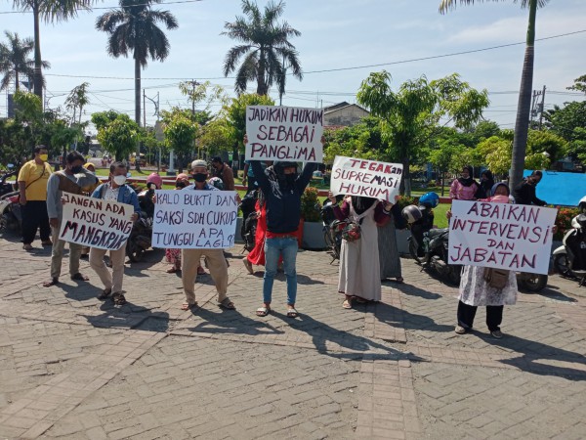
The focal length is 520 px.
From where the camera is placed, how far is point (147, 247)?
9391 millimetres

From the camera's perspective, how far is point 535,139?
29.4 meters

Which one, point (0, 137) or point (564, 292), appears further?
point (0, 137)

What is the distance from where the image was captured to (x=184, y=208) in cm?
658

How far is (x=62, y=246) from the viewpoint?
24.3 feet

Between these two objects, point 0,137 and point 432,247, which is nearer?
point 432,247

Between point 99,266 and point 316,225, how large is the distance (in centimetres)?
519

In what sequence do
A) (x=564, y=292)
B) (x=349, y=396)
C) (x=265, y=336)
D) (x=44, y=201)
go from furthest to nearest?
(x=44, y=201) → (x=564, y=292) → (x=265, y=336) → (x=349, y=396)

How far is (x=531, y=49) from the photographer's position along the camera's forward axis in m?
12.6

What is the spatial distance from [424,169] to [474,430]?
40.2 meters

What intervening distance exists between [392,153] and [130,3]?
3827 centimetres

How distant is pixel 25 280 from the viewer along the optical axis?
784 centimetres

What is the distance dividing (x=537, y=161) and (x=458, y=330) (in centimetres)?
1846

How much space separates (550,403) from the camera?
4.39m

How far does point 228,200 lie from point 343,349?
7.91ft

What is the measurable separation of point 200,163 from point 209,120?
1386 inches

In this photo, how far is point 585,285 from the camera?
8.68m

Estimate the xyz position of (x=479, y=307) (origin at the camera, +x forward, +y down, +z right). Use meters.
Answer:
(7.16, 1.19, 2.54)

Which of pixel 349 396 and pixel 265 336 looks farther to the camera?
pixel 265 336

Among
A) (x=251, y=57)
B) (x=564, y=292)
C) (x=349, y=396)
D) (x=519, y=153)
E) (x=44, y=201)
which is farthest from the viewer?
(x=251, y=57)

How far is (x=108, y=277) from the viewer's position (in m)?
6.84

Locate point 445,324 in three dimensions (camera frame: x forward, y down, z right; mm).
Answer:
(6430, 1276, 1876)

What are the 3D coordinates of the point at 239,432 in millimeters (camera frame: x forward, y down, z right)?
(3754, 1522, -381)
